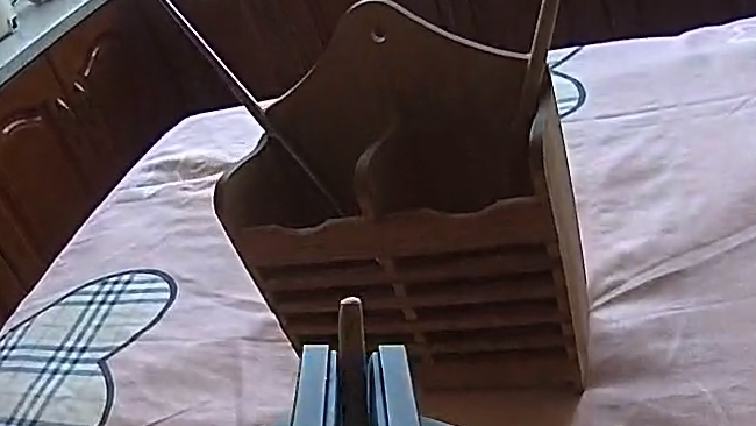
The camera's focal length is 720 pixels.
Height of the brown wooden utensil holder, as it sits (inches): 6
